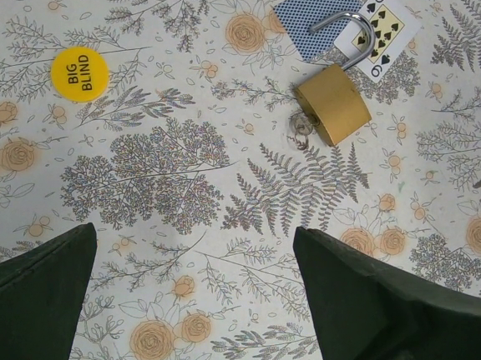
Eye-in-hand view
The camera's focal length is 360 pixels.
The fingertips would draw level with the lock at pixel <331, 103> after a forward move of 7.9 inches.
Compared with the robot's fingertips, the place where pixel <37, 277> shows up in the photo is lower.
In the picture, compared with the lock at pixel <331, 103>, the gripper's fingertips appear lower.
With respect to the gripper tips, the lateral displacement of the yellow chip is 4.2 inches left.
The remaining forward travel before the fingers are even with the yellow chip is 8.1 inches.
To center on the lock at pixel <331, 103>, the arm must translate right.
